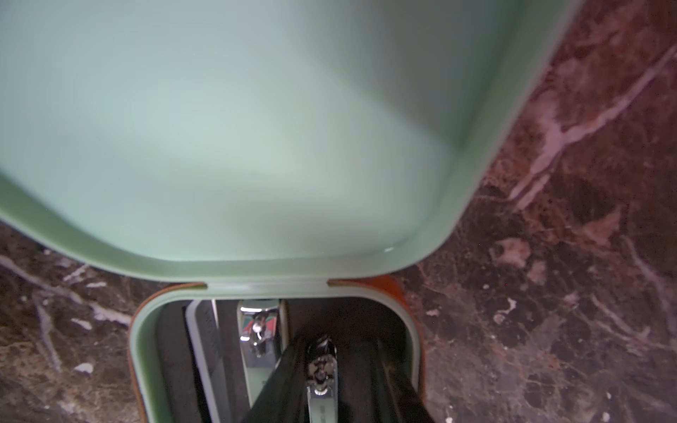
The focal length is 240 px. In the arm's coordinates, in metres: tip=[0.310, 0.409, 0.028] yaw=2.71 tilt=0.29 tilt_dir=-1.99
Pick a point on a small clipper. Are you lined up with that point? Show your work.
Small clipper: pixel (322, 370)
Where the gripper would land: (336, 348)
Error right in the picture ~ -0.006 m
Error up in the picture ~ -0.008 m
Picture right, in the arm's axes = (cos(yaw), sin(yaw)) = (cos(2.71), sin(2.71)) = (-0.908, 0.418)
Picture up, in the arm's axes = (-sin(yaw), cos(yaw)) = (-0.418, -0.908)
Move = error right * picture right + error up * picture up = -0.006 * (-0.908, 0.418) + (-0.008) * (-0.418, -0.908) = (0.009, 0.005) m
Target = tip + move = (0.310, 0.409) + (0.009, 0.005) = (0.319, 0.414) m
Length of the move = sqrt(0.009**2 + 0.005**2) = 0.010 m
Lined up (within 0.02 m)? 0.010 < 0.02, so yes
